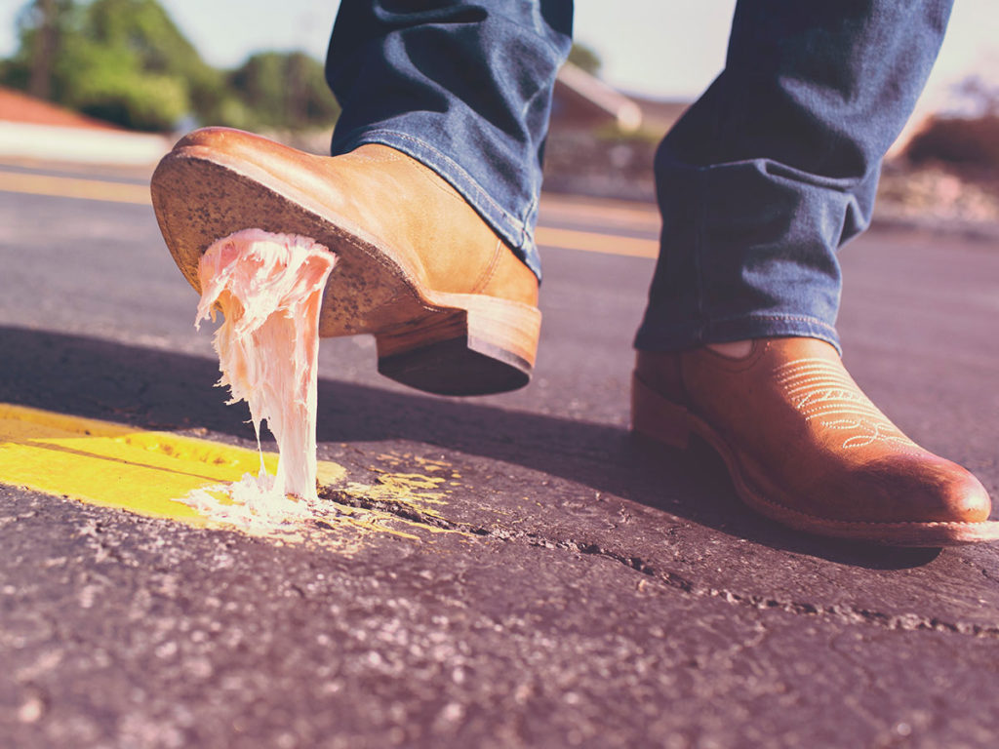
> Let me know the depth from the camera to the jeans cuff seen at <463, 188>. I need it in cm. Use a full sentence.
The jeans cuff seen at <463, 188> appears at a camera distance of 87.9 centimetres.
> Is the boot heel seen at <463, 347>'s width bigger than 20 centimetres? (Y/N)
N
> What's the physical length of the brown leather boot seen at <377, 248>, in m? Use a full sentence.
Lengthwise, the brown leather boot seen at <377, 248> comes in at around 0.271 metres.
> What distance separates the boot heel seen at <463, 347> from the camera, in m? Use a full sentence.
The boot heel seen at <463, 347> appears at a camera distance of 0.888 metres.
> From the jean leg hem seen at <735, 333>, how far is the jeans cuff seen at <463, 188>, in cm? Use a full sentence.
The segment joining the jean leg hem seen at <735, 333> and the jeans cuff seen at <463, 188> has a length of 22.5 centimetres.
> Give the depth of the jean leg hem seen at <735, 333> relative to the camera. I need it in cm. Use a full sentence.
From the viewpoint of this photo, the jean leg hem seen at <735, 333> is 91.7 centimetres away.
